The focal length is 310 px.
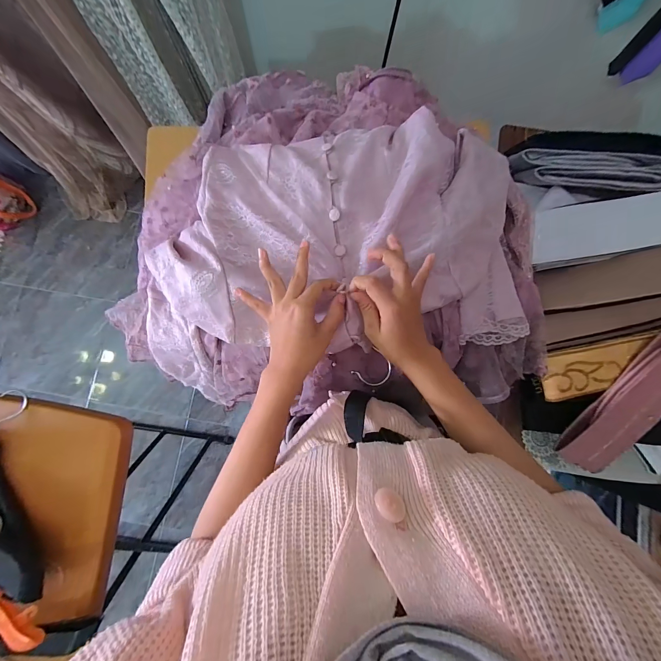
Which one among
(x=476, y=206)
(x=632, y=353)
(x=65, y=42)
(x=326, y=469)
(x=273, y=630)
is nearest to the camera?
(x=273, y=630)

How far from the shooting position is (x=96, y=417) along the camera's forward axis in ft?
1.77

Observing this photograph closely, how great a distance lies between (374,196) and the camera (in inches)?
15.98

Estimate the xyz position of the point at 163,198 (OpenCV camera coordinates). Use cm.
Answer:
(-27.2, -21.4, 50.8)

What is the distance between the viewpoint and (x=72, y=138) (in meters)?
1.10

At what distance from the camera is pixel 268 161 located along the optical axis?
40.8 cm

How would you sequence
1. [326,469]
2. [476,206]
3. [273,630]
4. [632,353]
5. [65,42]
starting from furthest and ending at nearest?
[65,42], [632,353], [476,206], [326,469], [273,630]

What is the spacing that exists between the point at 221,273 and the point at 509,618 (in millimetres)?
382

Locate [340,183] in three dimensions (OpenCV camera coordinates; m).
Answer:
(0.012, -0.185, 0.393)

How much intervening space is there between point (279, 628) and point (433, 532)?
89 millimetres

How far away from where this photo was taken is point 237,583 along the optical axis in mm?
162

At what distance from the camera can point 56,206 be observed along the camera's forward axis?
1424mm

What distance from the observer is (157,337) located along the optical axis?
47.2 cm

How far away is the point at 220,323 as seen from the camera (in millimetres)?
406

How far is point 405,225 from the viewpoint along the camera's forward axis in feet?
1.29

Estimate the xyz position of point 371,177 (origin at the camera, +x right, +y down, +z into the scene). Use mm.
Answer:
(53, -197, 401)

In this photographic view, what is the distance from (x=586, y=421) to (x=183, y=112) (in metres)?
1.33

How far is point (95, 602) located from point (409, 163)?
2.706 feet

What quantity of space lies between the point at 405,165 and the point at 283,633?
0.44 m

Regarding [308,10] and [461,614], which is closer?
[461,614]

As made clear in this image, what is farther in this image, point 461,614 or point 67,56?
point 67,56

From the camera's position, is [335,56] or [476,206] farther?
[335,56]

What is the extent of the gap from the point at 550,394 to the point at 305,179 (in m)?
0.51
